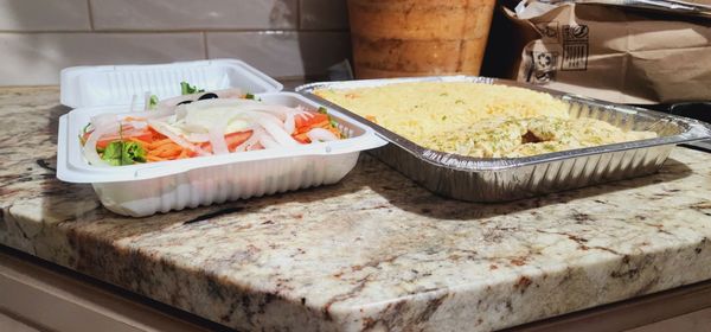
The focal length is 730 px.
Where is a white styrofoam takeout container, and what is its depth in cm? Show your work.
Position in the image: (204, 170)
Endpoints: (57, 163), (384, 144)
Apparent span = √((384 − 57)² + (163 − 144)²) = 328 px
Actual span ≈ 20.2 cm
Depth = focal length × actual span ÷ apparent span = 730 × 20.2 ÷ 328 = 45.0 cm
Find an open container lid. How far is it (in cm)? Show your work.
Position in the image: (155, 81)
Endpoints: (61, 88), (279, 83)
Apparent span = √((279 − 61)² + (88 − 83)²) = 218 px
Actual span ≈ 22.7 cm
Depth = focal length × actual span ÷ apparent span = 730 × 22.7 ÷ 218 = 76.0 cm
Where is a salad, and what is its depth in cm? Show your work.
Position in the image: (200, 127)
Endpoints: (79, 136), (331, 120)
Apparent span = √((331 − 79)² + (136 − 120)²) = 253 px
Actual span ≈ 16.9 cm
Depth = focal length × actual span ÷ apparent span = 730 × 16.9 ÷ 253 = 48.8 cm
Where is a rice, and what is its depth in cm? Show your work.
Position in the image: (478, 117)
Endpoints: (314, 91), (653, 134)
Apparent span = √((653 − 314)² + (134 − 91)²) = 342 px
Actual span ≈ 28.3 cm
Depth = focal length × actual span ÷ apparent span = 730 × 28.3 ÷ 342 = 60.4 cm
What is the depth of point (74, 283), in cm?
45.6
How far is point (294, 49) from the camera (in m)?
0.914
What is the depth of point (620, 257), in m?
0.417
